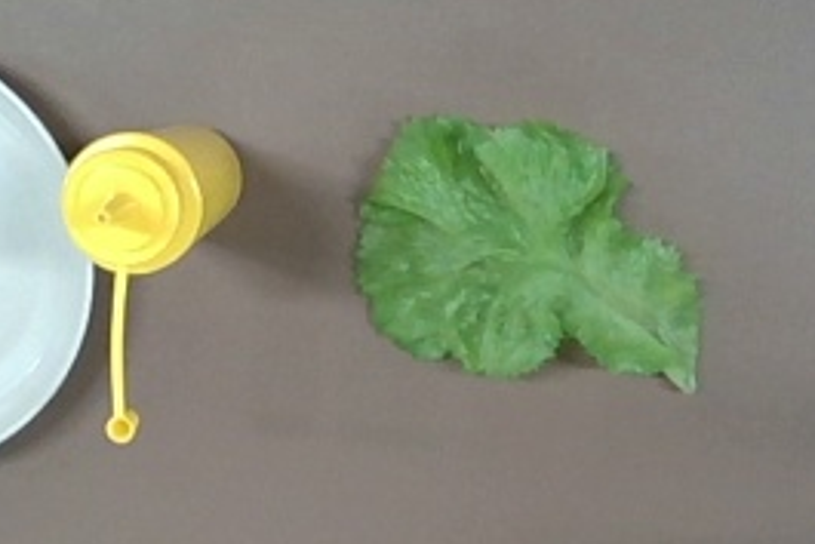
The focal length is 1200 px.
**Relative to the yellow squeeze bottle, is the green lettuce leaf on the left or the right in the image?
[a] right
[b] left**
[a] right

**Quick check: is the green lettuce leaf less than 300 millimeters wide?
[a] No
[b] Yes**
[b] Yes

